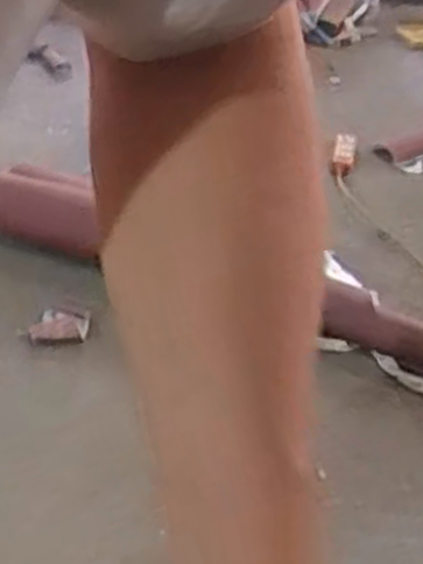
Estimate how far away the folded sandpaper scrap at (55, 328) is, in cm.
187.1
